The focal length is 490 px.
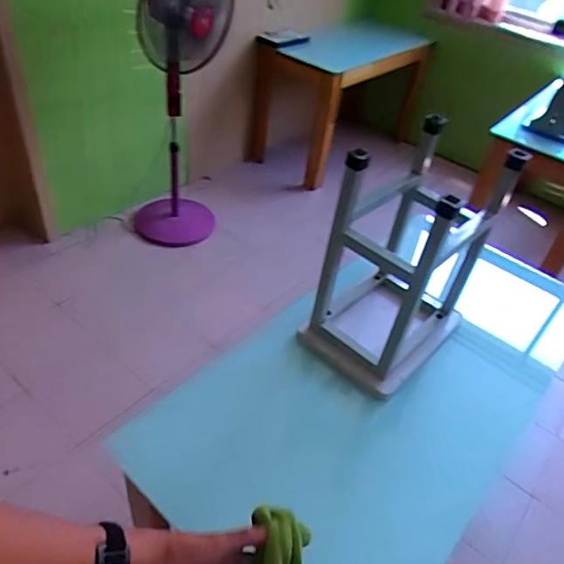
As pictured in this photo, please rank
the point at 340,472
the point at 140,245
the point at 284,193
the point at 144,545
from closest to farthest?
the point at 144,545 → the point at 340,472 → the point at 140,245 → the point at 284,193

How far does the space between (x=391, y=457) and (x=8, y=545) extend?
3.577 feet

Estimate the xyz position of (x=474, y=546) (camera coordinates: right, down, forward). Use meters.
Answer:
(0.573, 0.788, 1.462)

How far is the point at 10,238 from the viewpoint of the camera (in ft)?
7.664

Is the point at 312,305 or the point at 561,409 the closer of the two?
the point at 312,305

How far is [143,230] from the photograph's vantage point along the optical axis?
2433 mm

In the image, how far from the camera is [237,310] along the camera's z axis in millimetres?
2235

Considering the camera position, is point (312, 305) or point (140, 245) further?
point (140, 245)

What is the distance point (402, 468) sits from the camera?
134.4 centimetres

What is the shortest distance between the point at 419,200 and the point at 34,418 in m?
1.627

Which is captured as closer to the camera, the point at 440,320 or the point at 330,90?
the point at 440,320

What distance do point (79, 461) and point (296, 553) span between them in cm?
122.8

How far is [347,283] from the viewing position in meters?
1.187

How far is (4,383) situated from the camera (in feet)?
6.216

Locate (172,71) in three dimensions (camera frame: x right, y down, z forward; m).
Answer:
(-0.423, -0.814, 1.898)

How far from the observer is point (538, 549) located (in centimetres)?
158.6

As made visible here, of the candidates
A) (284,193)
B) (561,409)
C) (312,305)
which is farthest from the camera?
(284,193)

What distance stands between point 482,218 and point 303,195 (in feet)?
6.485

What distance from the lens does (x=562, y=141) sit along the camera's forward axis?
86.83 inches

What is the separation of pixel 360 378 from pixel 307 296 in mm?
209

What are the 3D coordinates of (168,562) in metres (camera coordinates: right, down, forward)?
(-0.119, 0.296, 0.519)

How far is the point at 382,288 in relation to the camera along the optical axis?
119.7 cm

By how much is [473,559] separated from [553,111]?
187.5 cm
